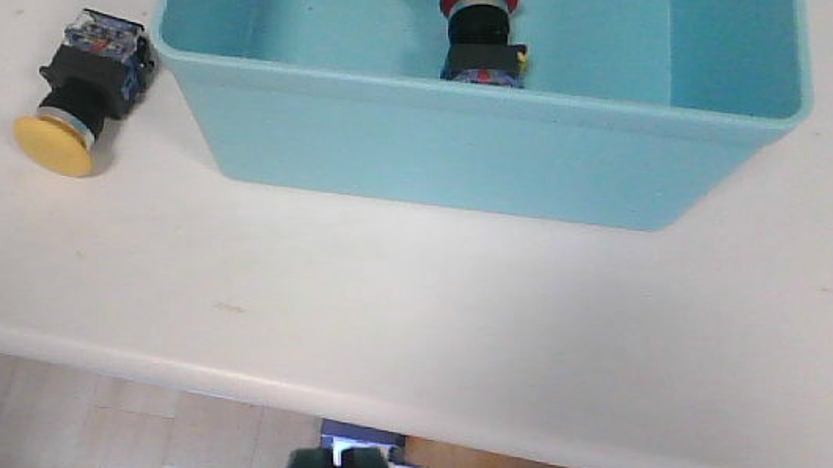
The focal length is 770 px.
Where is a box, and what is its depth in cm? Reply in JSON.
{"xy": [668, 69], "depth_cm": 39.3}
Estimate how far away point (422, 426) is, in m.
0.342
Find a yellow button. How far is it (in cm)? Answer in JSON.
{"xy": [49, 140], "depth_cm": 35.9}
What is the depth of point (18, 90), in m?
0.400
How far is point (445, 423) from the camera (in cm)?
34.1
